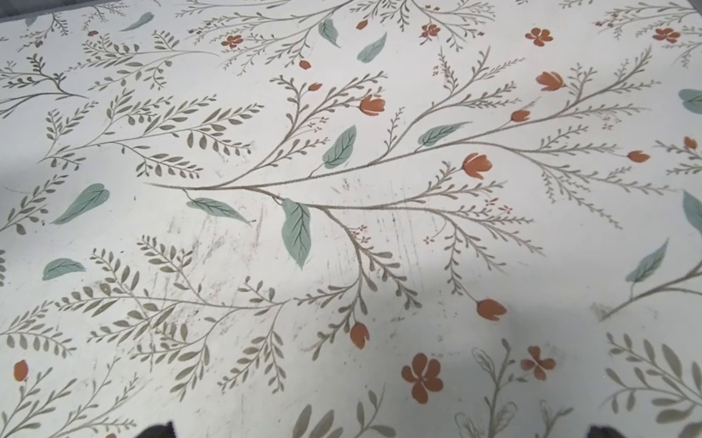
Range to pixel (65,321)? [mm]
212
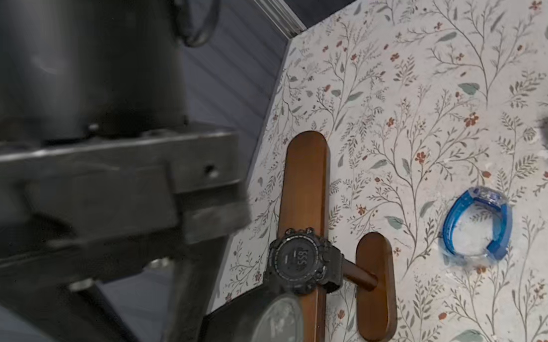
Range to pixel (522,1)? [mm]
409
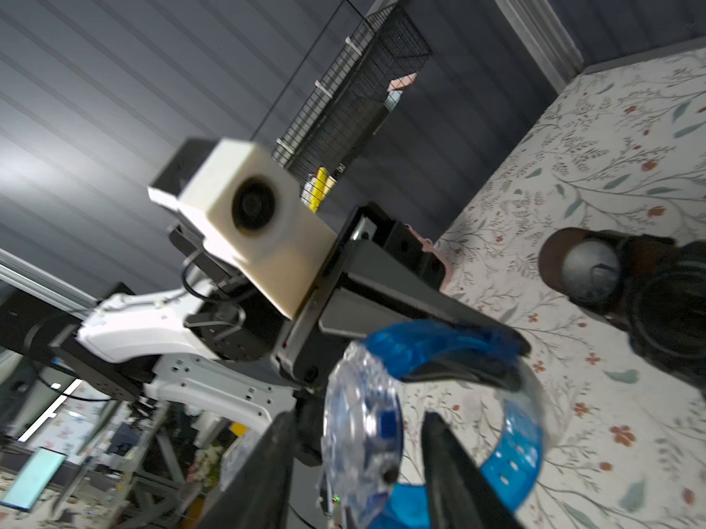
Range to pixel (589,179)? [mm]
422
